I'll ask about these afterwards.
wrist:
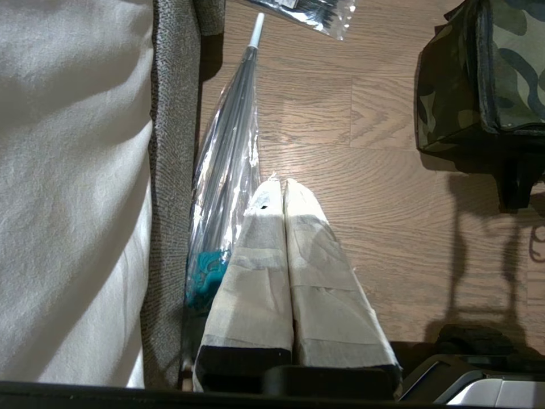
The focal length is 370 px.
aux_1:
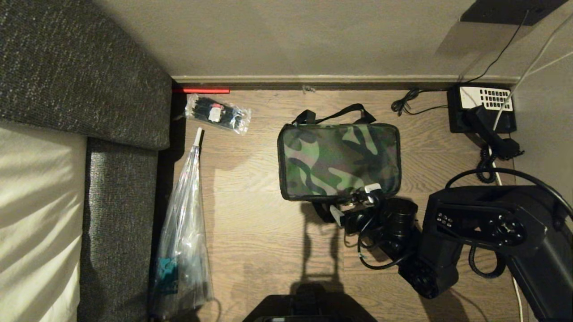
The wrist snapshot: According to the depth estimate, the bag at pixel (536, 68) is 49.5 centimetres from the camera.
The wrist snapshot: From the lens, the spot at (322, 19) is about 67.4 centimetres away.
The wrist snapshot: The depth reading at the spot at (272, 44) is 66.7 centimetres.
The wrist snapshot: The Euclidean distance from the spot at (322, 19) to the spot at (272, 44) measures 10.1 centimetres.
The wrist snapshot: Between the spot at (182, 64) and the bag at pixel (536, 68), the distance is 44.7 centimetres.
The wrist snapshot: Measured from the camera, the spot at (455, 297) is 64.2 centimetres away.
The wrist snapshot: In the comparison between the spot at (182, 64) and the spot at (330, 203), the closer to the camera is the spot at (182, 64).
